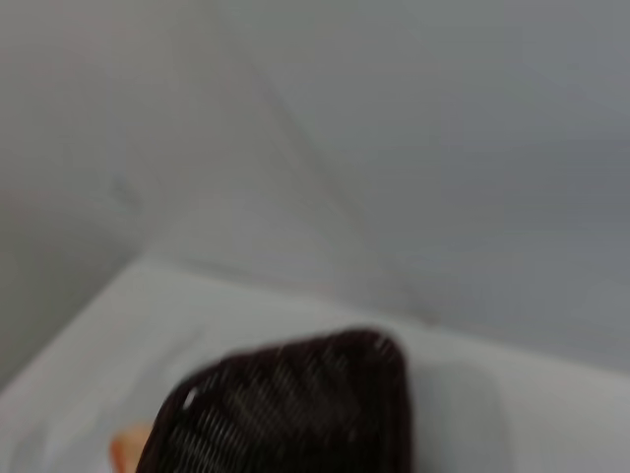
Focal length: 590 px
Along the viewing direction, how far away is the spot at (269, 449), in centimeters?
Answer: 48.8 cm
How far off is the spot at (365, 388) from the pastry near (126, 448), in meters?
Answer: 0.228 m
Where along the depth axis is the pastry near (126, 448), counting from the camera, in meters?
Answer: 0.520 m
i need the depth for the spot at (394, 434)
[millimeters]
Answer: 357 mm
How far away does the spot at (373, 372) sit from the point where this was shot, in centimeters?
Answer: 41.9 cm
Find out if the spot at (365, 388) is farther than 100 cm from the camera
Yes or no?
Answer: no
